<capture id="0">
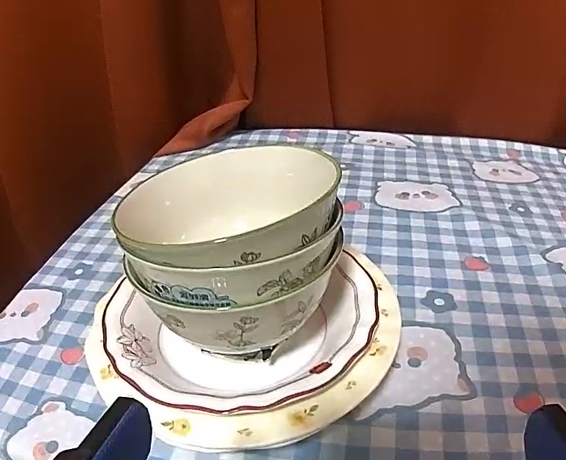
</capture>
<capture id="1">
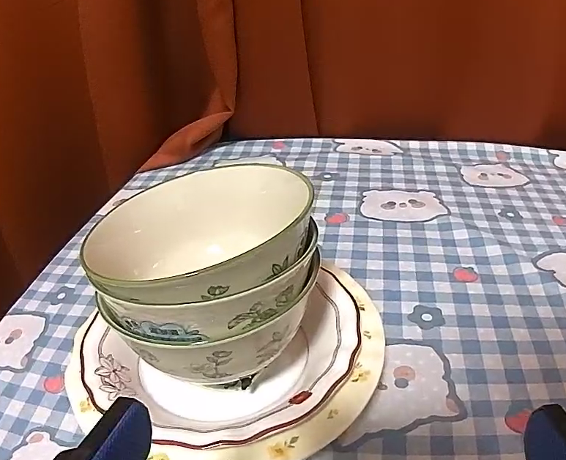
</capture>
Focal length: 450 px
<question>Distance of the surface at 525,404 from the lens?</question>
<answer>251 millimetres</answer>
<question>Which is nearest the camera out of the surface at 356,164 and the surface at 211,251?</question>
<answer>the surface at 211,251</answer>
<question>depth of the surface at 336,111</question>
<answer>663 millimetres</answer>
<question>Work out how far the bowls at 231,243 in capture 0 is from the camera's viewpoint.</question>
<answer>193 millimetres</answer>
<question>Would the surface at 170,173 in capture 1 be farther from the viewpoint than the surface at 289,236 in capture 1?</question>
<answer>yep</answer>
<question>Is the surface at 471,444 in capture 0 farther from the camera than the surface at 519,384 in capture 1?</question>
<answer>nope</answer>
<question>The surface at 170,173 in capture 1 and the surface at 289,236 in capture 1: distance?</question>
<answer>459 millimetres</answer>
